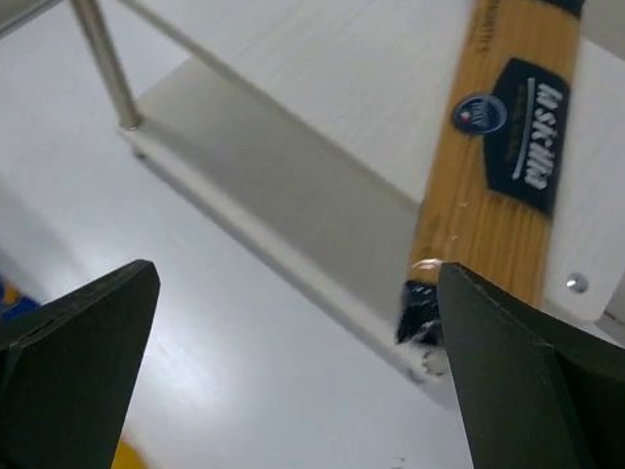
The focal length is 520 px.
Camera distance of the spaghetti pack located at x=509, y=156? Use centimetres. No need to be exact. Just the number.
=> 28
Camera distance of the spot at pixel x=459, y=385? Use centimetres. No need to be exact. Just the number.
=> 13
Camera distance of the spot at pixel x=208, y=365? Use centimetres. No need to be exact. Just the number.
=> 60
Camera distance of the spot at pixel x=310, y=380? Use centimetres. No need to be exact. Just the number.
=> 60
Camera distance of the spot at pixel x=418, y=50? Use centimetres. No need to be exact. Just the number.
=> 34
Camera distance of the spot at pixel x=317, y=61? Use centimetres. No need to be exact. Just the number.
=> 34
